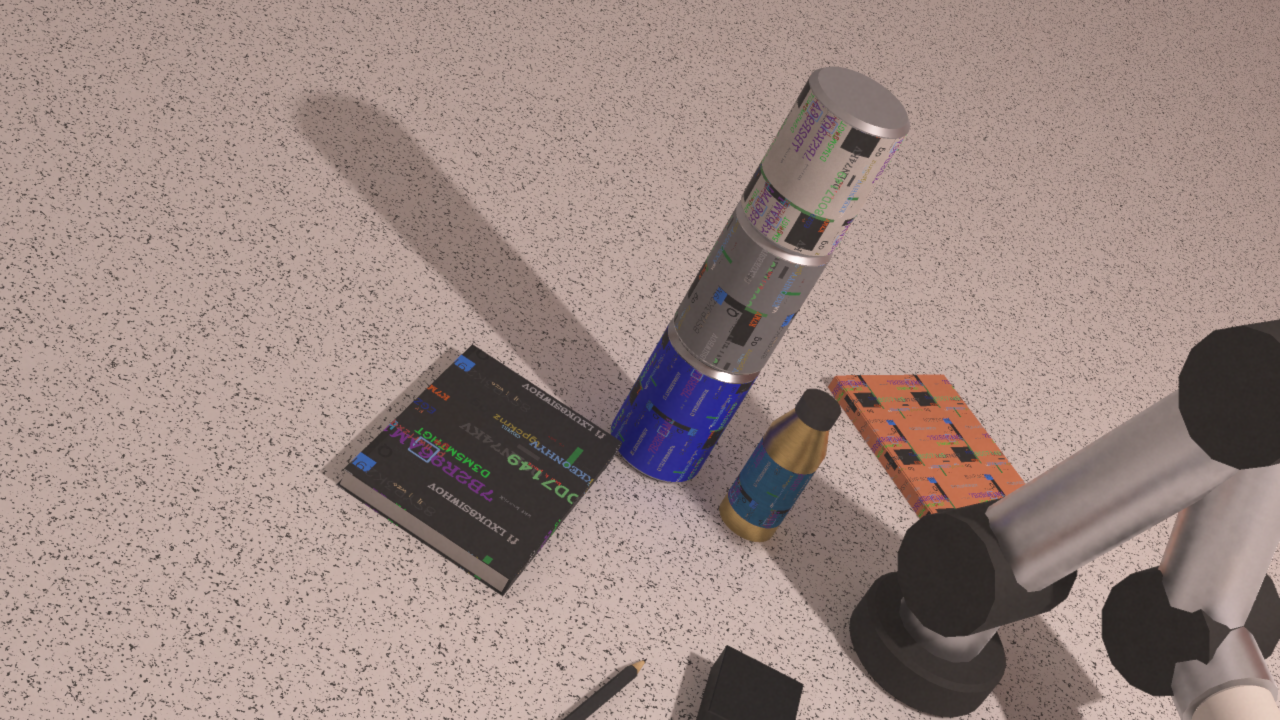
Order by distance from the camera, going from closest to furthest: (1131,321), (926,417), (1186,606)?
(1186,606) < (926,417) < (1131,321)

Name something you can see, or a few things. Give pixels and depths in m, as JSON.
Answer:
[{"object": "bottle", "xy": [780, 467], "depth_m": 1.405}]

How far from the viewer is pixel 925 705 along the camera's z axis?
1.375 meters

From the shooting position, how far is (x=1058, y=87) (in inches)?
92.29

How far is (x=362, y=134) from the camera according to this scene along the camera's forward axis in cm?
163.0

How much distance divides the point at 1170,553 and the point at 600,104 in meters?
0.754

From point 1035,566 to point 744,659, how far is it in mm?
202

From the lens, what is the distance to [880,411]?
1624 mm

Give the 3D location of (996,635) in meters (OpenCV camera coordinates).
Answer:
(0.256, 0.198, 1.427)

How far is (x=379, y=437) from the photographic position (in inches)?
52.42

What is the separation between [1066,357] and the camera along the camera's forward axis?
6.094 feet

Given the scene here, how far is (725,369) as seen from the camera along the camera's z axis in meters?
1.385

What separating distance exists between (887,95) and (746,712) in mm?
413

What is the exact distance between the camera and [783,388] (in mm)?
1614

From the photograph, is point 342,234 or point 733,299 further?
point 342,234

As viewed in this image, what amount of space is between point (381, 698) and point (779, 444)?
1.191 feet

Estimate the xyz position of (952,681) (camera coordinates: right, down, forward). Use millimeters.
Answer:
(215, 221, 1366)

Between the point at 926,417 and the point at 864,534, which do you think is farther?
the point at 926,417
